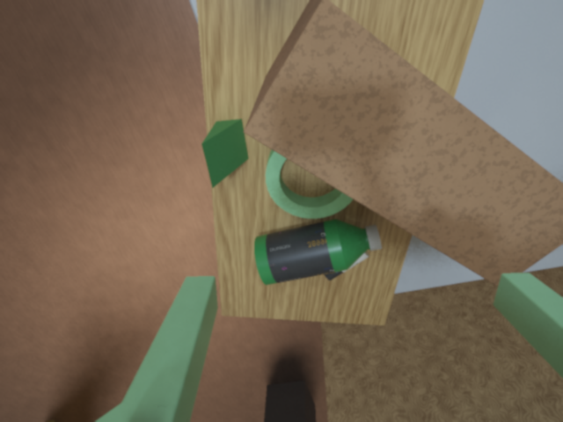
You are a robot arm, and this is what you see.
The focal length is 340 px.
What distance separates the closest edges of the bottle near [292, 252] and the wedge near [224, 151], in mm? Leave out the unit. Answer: 95
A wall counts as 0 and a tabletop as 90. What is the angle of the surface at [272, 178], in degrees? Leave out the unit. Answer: 90
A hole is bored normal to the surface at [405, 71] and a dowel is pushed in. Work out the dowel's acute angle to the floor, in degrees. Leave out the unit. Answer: 90
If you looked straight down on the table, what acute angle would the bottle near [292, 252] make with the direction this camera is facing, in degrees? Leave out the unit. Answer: 70
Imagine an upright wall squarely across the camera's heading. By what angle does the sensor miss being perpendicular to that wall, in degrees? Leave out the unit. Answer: 33
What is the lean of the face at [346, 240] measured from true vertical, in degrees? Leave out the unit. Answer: 36
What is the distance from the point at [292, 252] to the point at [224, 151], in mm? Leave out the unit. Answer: 139
